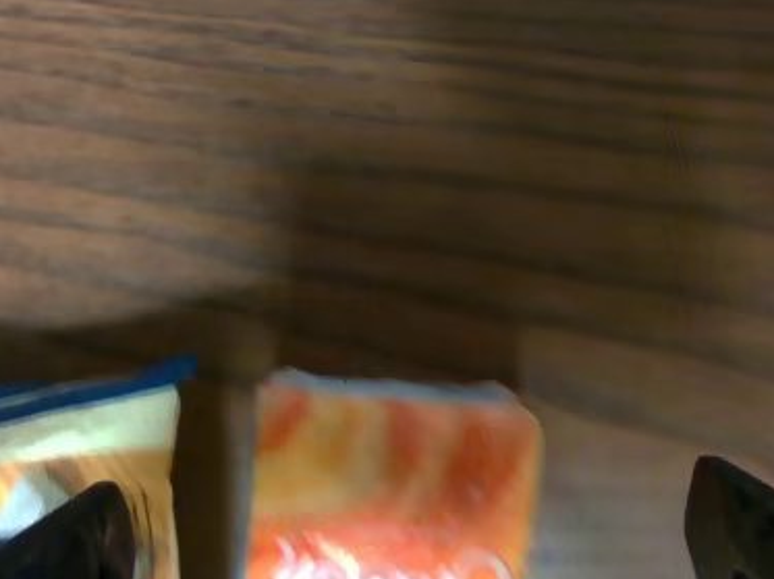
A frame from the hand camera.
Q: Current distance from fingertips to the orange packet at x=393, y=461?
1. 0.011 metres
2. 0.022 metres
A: 2.
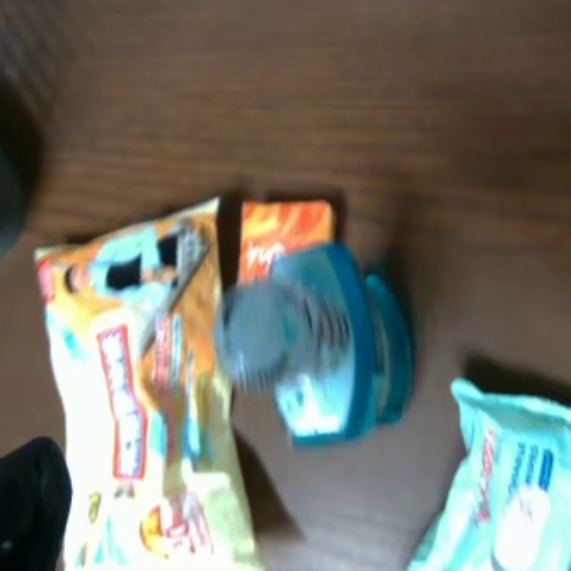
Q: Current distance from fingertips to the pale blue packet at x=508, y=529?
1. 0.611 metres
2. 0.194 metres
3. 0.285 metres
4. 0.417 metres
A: 2.
